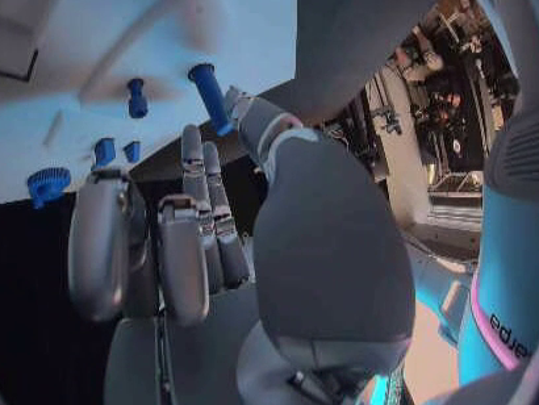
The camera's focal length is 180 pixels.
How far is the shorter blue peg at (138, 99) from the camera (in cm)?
10.1
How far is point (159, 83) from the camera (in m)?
0.113
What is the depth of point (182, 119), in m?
0.187
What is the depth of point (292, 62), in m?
0.171
